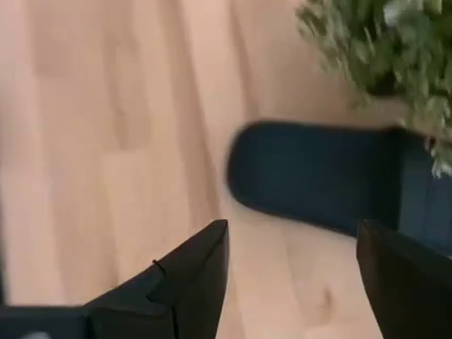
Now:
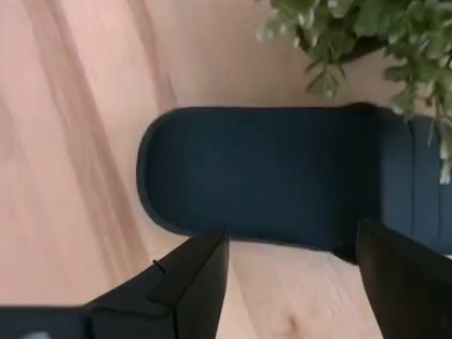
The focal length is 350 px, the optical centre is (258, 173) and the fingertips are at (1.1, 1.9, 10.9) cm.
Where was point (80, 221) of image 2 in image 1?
[182, 195]
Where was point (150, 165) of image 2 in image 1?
[236, 158]
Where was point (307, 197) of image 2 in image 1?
[348, 191]
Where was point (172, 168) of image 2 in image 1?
[250, 162]
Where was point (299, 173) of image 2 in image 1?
[343, 173]
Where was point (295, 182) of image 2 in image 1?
[339, 180]
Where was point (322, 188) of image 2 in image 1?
[359, 186]
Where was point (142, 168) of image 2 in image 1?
[230, 160]
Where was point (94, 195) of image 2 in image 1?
[194, 178]
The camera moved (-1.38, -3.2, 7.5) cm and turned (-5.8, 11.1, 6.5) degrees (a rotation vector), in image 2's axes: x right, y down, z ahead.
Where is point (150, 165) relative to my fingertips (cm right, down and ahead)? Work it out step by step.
In image 1: (236, 158)
Lens distortion: small
Corrected for the turn = (236, 158) rotated by (5.8, -11.1, -6.5) degrees = (162, 128)
Parallax in y = 128 − 165 = -37 px
Pixels from centre = 128 − 173 = -45 px
Depth = (focal length × move down − pixels from centre × move ahead) / parallax = (350 × (-3.2) − (-45) × 7.5) / (-37) = (-1120 − (-337.5)) / (-37) = -782.5 / (-37) = 21.1 cm
Right of the camera = (x − centre x) × depth / focal length = (150 − 258) × 21.1 / 350 = -6.5 cm
Down from the camera = (y − centre y) × depth / focal length = (165 − 173) × 21.1 / 350 = -0.5 cm
Offset = (right, down, depth) − fingertips = (-6.5, -0.5, 21.1) − (1.1, 1.9, 10.9) = (-7.6, -2.4, 10.2) cm
Would closing now pinch that exact spot? no
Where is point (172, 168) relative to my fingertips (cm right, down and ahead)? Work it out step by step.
In image 1: (250, 162)
Lens distortion: small
Corrected for the turn = (250, 162) rotated by (5.8, -11.1, -6.5) degrees = (177, 131)
Parallax in y = 131 − 168 = -37 px
Pixels from centre = 131 − 173 = -42 px
Depth = (focal length × move down − pixels from centre × move ahead) / parallax = (350 × (-3.2) − (-42) × 7.5) / (-37) = (-1120 − (-315)) / (-37) = -805 / (-37) = 21.8 cm
Right of the camera = (x − centre x) × depth / focal length = (172 − 258) × 21.8 / 350 = -5.4 cm
Down from the camera = (y − centre y) × depth / focal length = (168 − 173) × 21.8 / 350 = -0.3 cm
Offset = (right, down, depth) − fingertips = (-5.4, -0.3, 21.8) − (1.1, 1.9, 10.9) = (-6.5, -2.2, 10.9) cm
Would closing now pinch that exact spot? no
